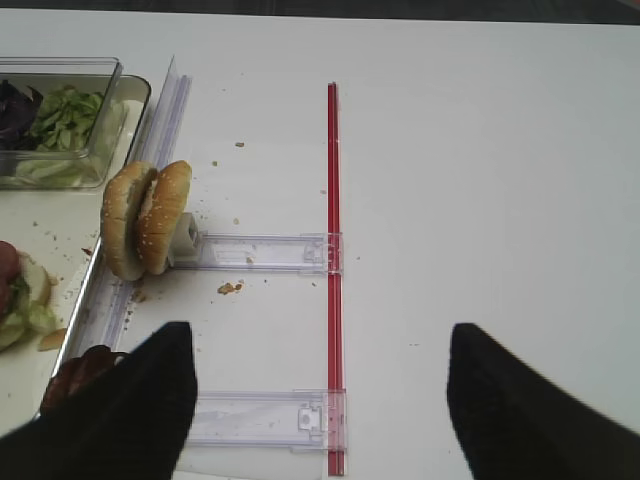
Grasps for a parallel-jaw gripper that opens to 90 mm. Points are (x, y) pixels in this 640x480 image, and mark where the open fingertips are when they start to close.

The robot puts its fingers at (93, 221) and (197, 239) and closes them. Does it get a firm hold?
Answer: Yes

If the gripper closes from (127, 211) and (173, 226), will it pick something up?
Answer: No

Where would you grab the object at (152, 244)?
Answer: [[99, 198], [202, 239]]

